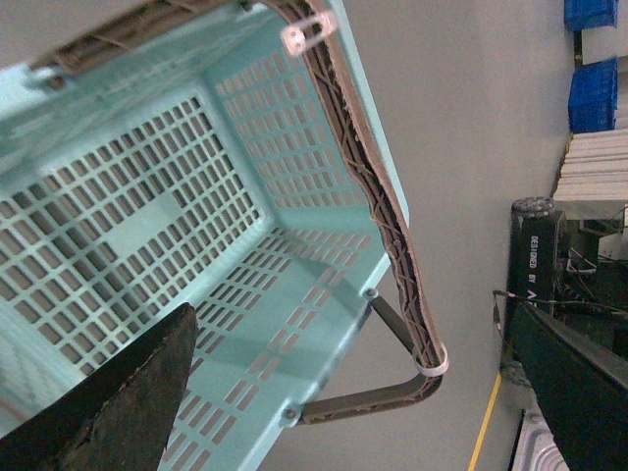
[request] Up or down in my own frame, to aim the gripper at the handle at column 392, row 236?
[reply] down
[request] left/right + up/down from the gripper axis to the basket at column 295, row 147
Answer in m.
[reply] left 0.030 m and down 0.067 m
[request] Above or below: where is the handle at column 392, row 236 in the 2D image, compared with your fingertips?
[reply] above
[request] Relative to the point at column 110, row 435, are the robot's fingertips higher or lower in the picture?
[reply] higher
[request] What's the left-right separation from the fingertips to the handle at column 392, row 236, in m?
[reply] right 0.032 m
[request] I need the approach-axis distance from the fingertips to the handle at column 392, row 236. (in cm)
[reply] 10.3 cm
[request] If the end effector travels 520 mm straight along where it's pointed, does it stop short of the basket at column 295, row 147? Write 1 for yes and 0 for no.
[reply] 0
